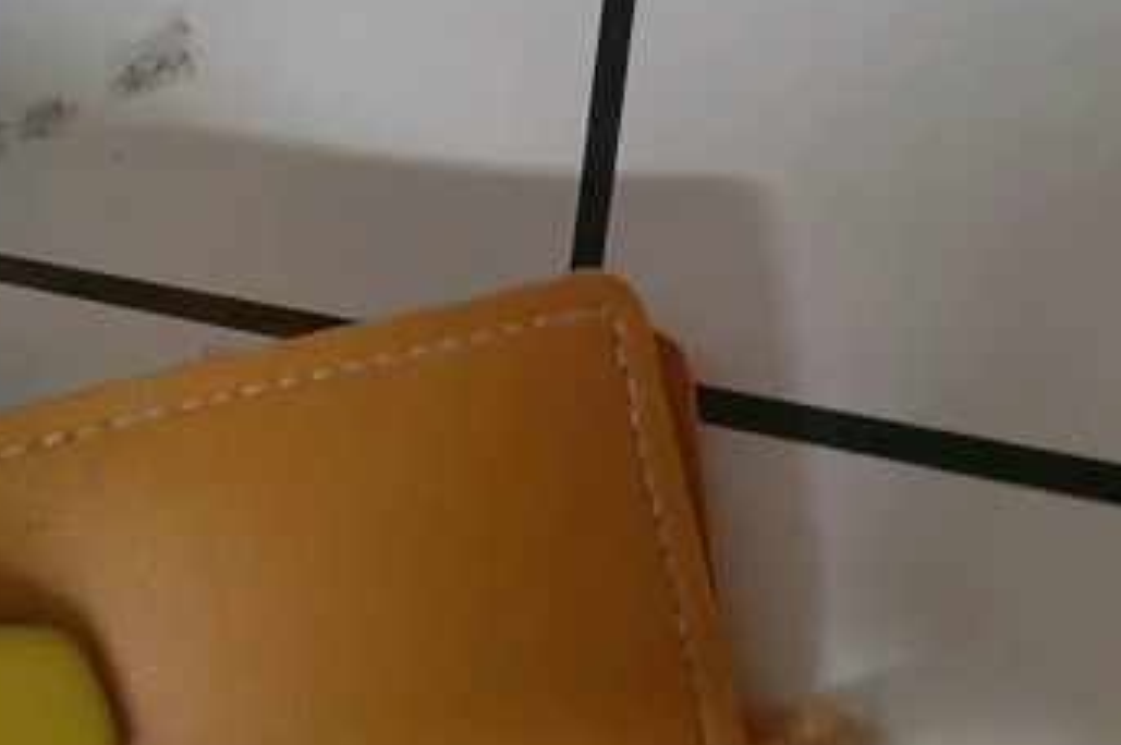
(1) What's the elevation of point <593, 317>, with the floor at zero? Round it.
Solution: 2 cm
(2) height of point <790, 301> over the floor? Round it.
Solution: 0 cm
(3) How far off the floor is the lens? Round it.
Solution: 12 cm
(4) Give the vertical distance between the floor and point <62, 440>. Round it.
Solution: 4 cm
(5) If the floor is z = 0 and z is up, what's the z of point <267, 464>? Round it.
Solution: 3 cm
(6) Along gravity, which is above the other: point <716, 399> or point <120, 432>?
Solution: Point <120, 432>
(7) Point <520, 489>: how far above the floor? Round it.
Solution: 2 cm
